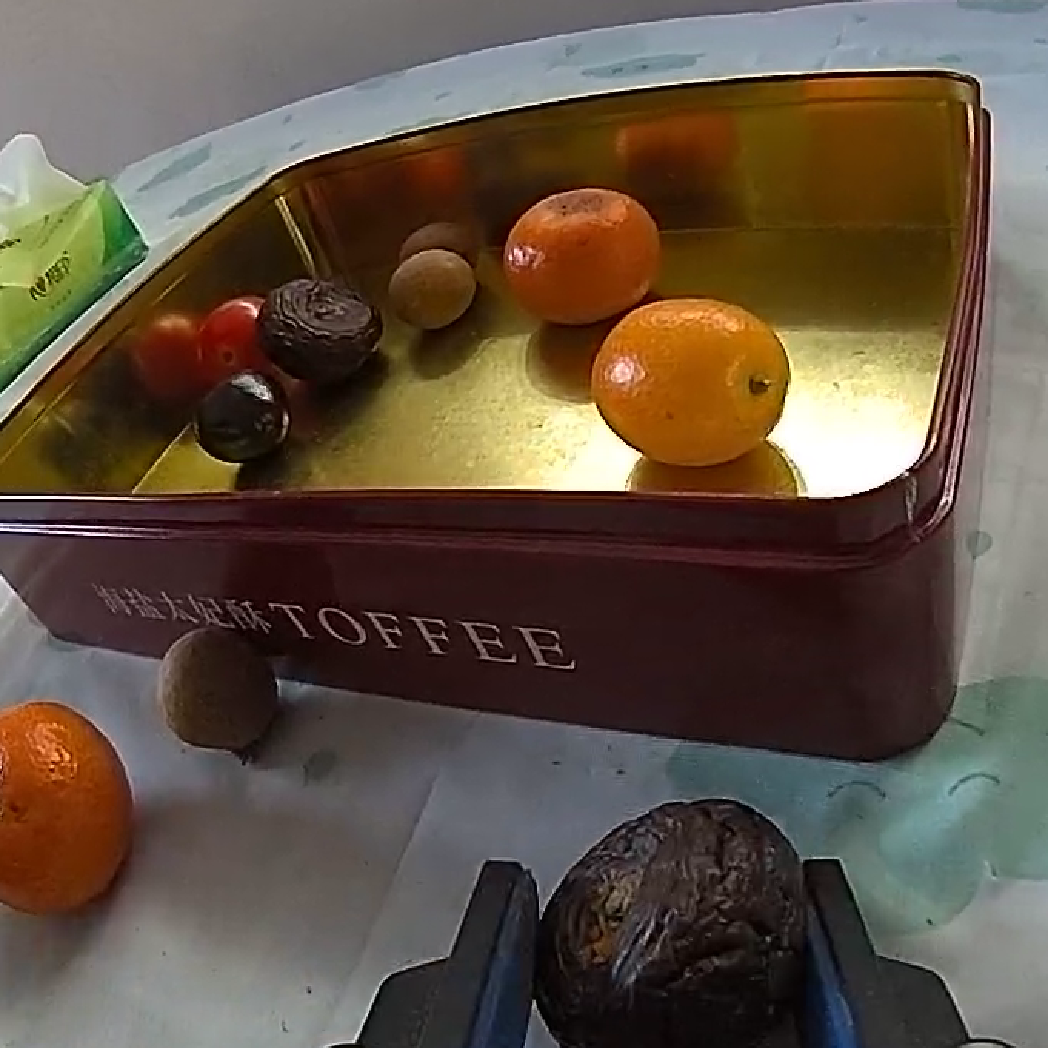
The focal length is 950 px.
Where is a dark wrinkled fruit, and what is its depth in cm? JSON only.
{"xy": [674, 939], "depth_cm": 9.8}
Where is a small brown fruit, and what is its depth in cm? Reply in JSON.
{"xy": [213, 676], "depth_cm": 16.4}
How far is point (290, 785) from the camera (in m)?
0.17
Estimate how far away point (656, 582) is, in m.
0.12
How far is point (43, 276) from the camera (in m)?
0.38
